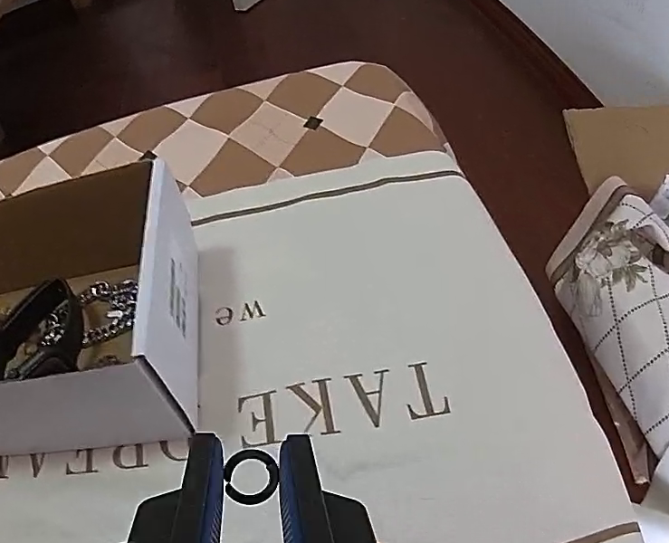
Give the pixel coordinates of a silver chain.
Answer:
(112,309)

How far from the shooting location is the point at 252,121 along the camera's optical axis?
15.59 inches

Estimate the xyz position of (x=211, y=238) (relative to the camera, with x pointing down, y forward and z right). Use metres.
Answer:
(-0.020, 0.326, -0.073)

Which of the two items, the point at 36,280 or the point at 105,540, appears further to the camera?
the point at 36,280

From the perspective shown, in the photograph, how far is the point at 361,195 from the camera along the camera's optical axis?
0.337 metres

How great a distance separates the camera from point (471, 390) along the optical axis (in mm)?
250

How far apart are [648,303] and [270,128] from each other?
44.0 centimetres

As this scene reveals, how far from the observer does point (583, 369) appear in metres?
0.694

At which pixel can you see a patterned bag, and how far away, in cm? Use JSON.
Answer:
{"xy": [653, 309], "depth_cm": 53.8}

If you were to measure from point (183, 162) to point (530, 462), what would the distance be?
291mm

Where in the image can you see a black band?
[35, 328]

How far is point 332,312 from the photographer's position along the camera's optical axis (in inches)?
11.19

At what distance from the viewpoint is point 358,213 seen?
32.8cm

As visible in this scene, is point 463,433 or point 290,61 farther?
point 290,61

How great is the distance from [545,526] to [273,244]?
207mm

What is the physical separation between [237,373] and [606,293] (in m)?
0.465

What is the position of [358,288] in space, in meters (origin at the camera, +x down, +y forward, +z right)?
(0.009, 0.292, 0.013)

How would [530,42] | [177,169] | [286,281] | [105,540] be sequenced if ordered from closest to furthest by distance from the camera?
1. [105,540]
2. [286,281]
3. [177,169]
4. [530,42]

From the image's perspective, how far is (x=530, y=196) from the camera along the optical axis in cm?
95.9

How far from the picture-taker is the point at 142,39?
153.4 centimetres
